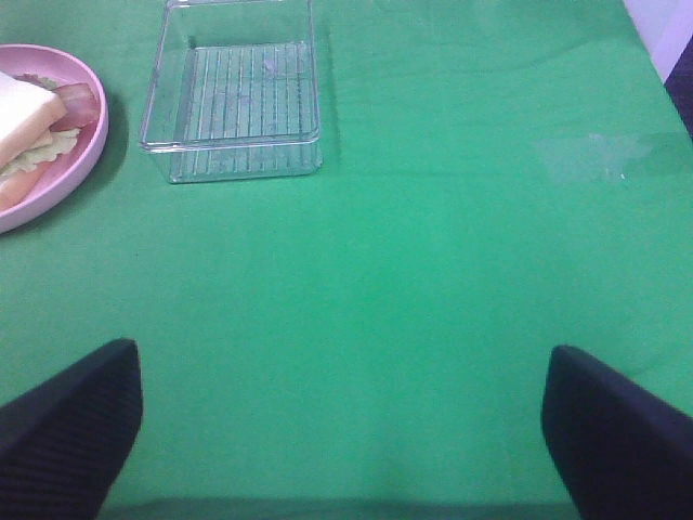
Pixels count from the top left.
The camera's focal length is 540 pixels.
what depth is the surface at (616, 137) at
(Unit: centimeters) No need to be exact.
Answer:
45 centimeters.
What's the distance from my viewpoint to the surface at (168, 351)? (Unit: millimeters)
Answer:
350 millimeters.
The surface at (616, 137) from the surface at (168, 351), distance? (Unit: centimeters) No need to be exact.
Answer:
38 centimeters.
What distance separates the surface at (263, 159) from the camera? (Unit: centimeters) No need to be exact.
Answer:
42 centimeters.
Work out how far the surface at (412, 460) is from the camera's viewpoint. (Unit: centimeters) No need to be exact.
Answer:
31 centimeters.
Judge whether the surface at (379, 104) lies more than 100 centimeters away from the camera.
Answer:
No.
